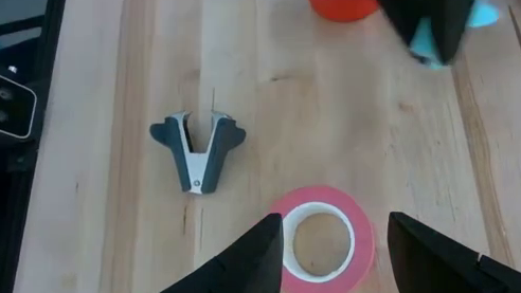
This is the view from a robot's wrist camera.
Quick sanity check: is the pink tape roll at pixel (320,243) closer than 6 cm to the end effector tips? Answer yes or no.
No.

